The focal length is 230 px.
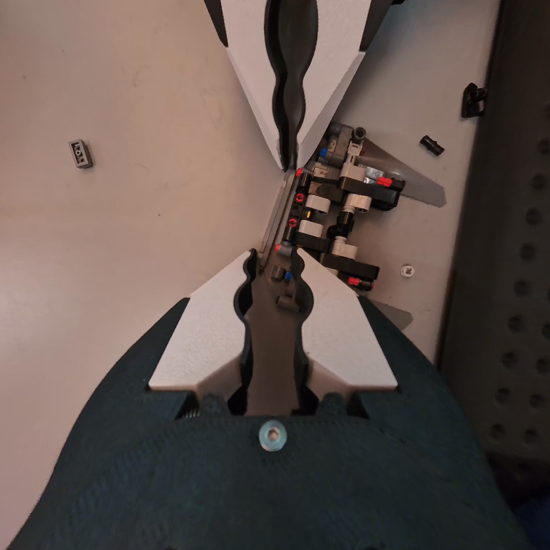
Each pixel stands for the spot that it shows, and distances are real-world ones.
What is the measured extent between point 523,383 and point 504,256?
0.078 meters

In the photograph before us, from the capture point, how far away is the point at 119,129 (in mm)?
151

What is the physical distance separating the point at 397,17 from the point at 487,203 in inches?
5.54

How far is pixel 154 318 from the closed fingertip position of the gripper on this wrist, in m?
0.091

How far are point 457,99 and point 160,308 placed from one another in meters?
0.248

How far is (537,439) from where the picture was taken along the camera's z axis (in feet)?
0.462

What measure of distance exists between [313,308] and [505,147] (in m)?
0.168

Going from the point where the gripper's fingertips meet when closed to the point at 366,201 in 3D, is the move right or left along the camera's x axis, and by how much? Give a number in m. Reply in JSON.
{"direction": "right", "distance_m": 0.056}

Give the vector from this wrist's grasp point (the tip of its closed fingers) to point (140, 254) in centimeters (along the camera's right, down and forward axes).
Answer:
(-8.9, 0.2, 0.1)

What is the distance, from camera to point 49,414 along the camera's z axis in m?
0.150

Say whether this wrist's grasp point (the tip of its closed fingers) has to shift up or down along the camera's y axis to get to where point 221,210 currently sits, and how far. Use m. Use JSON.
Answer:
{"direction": "up", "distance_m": 0.027}

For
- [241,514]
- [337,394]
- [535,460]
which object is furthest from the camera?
[535,460]

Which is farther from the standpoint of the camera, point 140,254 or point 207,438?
point 140,254

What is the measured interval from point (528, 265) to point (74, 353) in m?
0.290

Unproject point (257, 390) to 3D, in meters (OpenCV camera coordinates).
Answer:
(-0.012, 0.078, 0.156)

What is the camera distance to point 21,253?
0.148m

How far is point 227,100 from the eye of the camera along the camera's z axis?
0.154 metres

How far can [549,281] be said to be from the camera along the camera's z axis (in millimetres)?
140

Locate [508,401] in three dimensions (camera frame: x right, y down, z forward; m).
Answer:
(0.141, 0.076, 0.140)

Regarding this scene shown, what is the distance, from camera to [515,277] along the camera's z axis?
139 mm

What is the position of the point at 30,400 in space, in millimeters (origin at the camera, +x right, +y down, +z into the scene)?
(-158, 81, 149)

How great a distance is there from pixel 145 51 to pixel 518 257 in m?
0.268

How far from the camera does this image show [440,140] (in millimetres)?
160

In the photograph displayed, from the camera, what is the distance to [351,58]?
0.097 m

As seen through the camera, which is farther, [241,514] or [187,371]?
[187,371]

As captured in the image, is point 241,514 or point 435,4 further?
point 435,4

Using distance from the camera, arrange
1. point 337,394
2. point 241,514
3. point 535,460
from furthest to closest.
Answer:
point 535,460, point 337,394, point 241,514
